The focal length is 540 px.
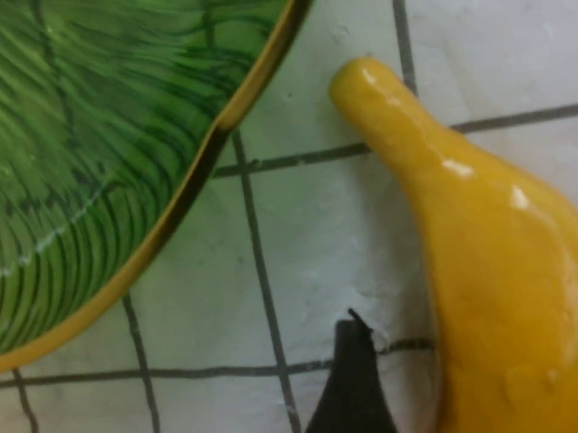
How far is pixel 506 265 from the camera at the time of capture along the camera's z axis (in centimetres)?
9.6

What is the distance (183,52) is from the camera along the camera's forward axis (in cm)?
12.2

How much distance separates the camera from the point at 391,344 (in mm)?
130

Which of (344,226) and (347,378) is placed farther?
(344,226)

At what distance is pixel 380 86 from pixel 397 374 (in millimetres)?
69

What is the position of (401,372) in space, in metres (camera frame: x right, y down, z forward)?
(0.027, 0.038, 0.131)

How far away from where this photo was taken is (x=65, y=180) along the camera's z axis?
0.440 ft

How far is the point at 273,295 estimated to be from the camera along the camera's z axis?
133 millimetres

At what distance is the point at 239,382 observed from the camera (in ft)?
0.460

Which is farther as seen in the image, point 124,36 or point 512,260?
point 124,36

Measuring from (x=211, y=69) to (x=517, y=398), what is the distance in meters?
0.090

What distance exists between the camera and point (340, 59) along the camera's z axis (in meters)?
0.118

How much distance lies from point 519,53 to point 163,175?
0.269 feet

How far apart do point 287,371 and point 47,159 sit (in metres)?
0.079

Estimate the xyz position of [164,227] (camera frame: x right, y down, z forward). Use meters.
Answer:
(-0.030, 0.003, 0.133)

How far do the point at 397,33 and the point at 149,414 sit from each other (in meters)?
0.115

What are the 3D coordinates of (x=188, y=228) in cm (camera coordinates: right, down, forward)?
(-2.5, 0.3, 13.3)

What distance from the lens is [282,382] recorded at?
0.138 metres

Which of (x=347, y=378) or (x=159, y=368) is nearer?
(x=347, y=378)

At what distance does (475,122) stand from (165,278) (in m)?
0.082

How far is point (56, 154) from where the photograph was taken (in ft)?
0.437
